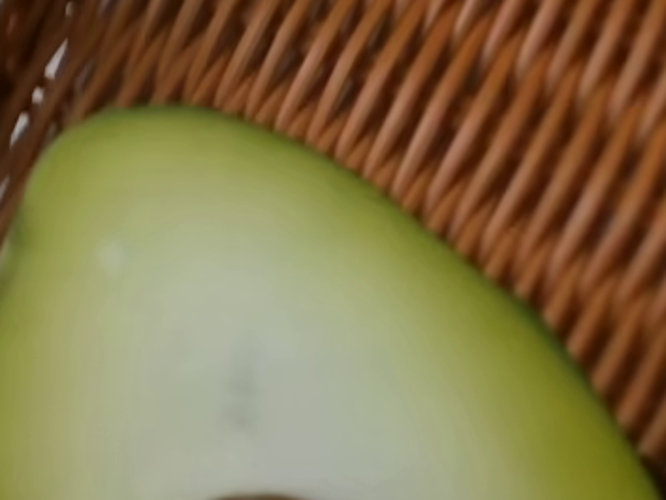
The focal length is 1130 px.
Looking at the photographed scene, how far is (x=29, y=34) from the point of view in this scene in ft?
0.603

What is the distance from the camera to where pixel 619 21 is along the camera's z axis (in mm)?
183

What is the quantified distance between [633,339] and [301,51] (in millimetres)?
69

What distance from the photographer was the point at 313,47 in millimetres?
184

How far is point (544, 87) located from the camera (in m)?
0.183

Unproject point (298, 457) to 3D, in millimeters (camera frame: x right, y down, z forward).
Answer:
(-3, 15, 83)

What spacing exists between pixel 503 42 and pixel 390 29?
0.018 meters

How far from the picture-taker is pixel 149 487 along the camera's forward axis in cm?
8.4

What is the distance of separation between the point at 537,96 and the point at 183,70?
5.7 cm

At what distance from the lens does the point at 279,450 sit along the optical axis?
84mm

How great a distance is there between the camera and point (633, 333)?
17.9cm

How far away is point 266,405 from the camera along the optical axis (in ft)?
0.275

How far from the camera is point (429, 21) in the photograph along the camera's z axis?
0.184 metres

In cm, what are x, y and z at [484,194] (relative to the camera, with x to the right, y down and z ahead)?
(2.4, -0.9, 18.1)

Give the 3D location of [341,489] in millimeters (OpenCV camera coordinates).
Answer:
(1, 17, 83)
